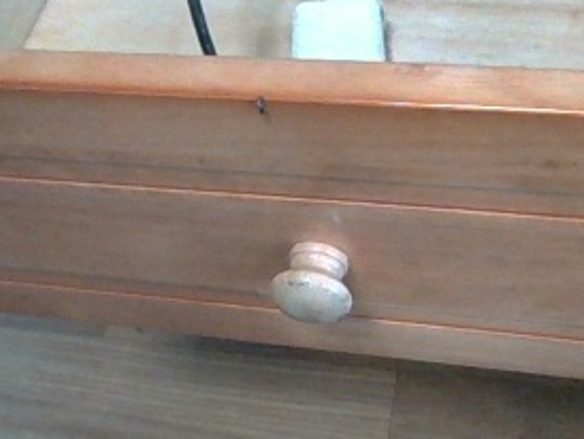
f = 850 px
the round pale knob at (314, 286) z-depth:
24.9 cm
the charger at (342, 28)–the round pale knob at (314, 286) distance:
13.6 cm
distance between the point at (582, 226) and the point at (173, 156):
11.3 cm
